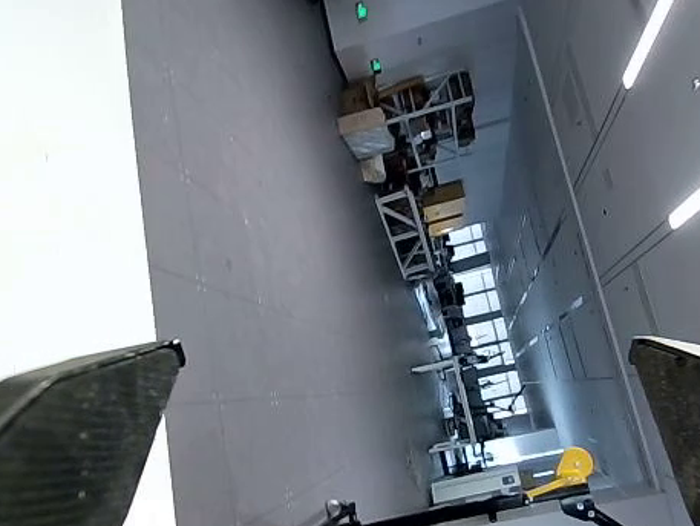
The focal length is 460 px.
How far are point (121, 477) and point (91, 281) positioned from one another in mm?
379

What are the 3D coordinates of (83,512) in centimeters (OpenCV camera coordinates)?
(-4.0, 3.7, 6.9)

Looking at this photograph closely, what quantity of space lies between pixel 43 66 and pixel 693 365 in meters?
0.519

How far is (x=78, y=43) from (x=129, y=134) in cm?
8.4

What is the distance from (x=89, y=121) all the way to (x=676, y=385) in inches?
20.57

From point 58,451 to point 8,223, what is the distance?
35.9cm

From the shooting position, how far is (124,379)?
0.080 metres

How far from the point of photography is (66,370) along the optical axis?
0.069m

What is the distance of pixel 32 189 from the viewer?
392mm

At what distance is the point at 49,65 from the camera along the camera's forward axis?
0.455 metres

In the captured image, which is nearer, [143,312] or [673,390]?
[673,390]

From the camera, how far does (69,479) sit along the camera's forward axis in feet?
0.220

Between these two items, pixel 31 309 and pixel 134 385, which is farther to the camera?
pixel 31 309

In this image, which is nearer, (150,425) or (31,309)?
(150,425)

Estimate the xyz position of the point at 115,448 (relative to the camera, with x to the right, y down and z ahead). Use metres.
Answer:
(-0.038, 0.030, 0.077)

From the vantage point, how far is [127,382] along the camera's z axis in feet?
0.267

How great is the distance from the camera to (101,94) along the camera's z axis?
511 mm

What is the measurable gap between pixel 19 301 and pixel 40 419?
34.1 centimetres

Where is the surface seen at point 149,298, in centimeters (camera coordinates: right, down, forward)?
(-19.3, 3.6, 47.3)

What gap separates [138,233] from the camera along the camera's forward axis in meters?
0.494

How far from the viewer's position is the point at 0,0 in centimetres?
42.2
